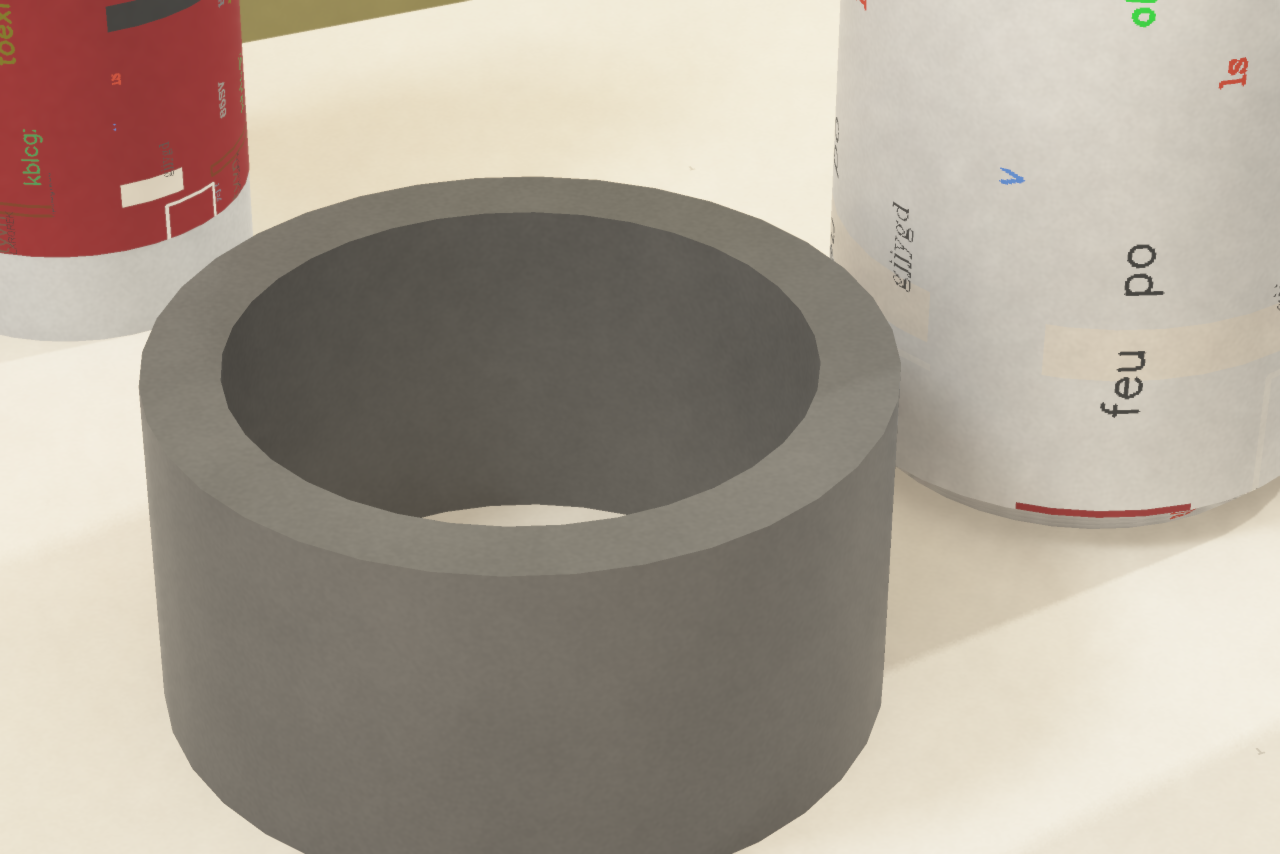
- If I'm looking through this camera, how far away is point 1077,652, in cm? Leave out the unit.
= 46.6
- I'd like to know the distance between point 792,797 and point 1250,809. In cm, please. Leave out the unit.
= 5.9
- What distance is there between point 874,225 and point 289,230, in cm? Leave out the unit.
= 8.1
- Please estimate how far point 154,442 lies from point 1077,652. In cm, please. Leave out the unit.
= 13.0
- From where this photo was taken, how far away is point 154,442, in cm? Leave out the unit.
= 42.2
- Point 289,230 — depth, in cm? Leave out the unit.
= 46.4
